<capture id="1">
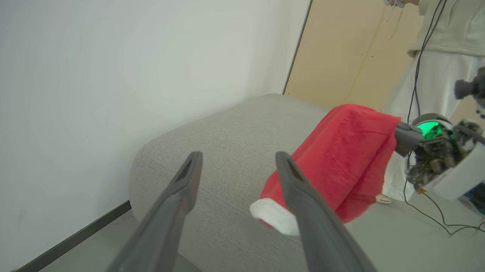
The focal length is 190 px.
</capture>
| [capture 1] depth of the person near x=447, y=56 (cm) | 59 |
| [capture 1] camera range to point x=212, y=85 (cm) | 76 |
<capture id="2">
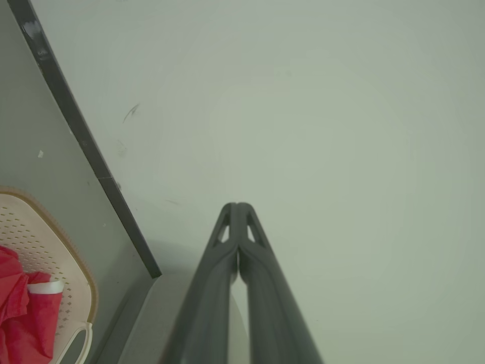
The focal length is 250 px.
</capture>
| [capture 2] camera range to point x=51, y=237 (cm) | 37 |
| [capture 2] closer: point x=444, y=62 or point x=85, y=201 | point x=444, y=62 |
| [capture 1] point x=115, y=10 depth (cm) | 37 |
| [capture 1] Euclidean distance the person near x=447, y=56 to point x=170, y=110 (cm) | 97 |
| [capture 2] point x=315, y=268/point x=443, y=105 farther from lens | point x=315, y=268 |
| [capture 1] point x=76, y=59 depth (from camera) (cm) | 35 |
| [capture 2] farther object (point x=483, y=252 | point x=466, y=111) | point x=483, y=252 |
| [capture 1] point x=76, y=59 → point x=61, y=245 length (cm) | 49 |
